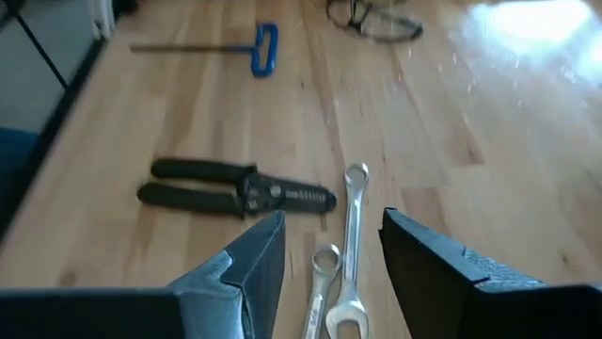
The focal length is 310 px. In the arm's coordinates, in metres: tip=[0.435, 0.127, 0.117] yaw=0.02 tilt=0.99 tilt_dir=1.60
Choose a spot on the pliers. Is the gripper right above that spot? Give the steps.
Pliers: at (239, 193)
Going straight down, the gripper lands at: (325, 304)
Error right in the image ≈ -0.068 m
Error up in the image ≈ 0.084 m
Image right, in the arm's axes = (cos(yaw), sin(yaw)) = (cos(0.02), sin(0.02)) = (1.000, 0.020)
Image up, in the arm's axes = (-sin(yaw), cos(yaw)) = (-0.020, 1.000)
Move = error right * image right + error up * image up = -0.068 * (1.000, 0.020) + 0.084 * (-0.020, 1.000) = (-0.070, 0.083) m
Goal = tip + move = (0.435, 0.127) + (-0.070, 0.083) = (0.365, 0.210) m
Length of the move = sqrt((-0.070)^2 + 0.083^2) = 0.109 m
Lined up (within 0.02 m)? 0.109 >= 0.02, so no
